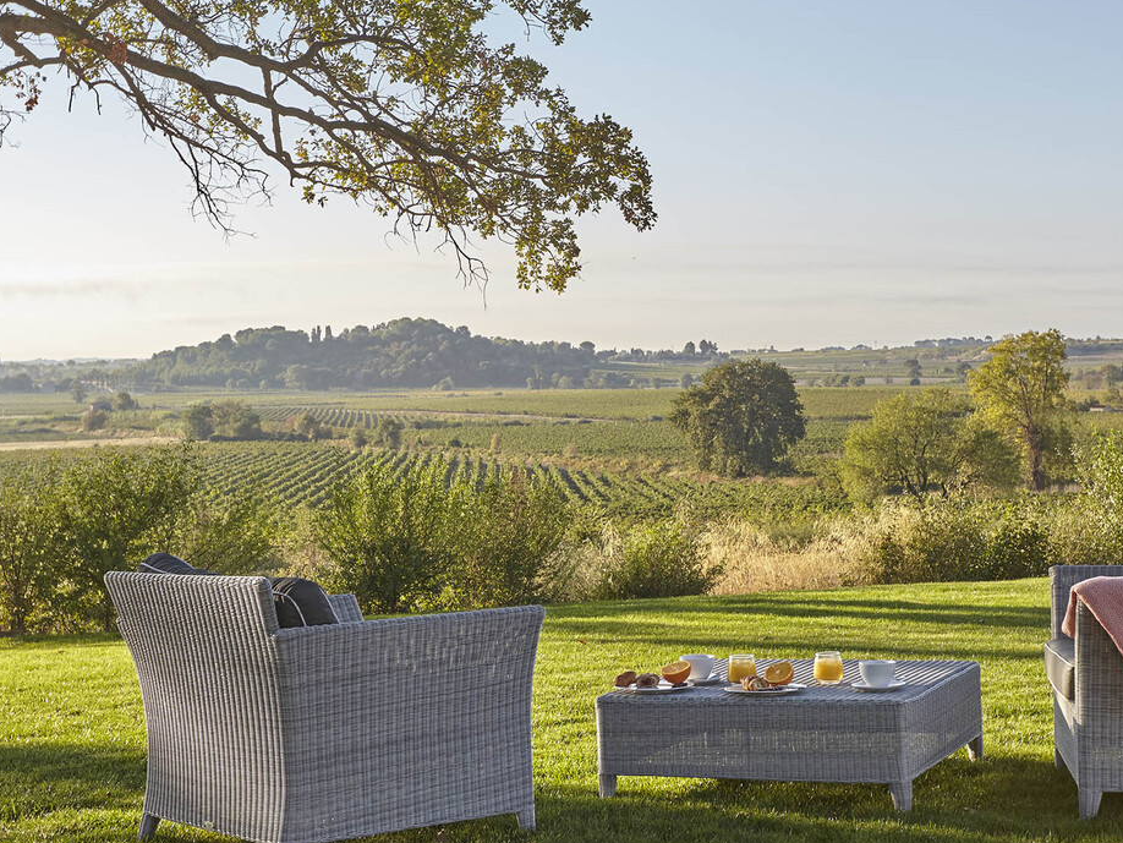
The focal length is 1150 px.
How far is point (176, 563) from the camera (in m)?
3.678
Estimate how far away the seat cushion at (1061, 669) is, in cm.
422.3
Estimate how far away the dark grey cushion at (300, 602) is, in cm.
334.6
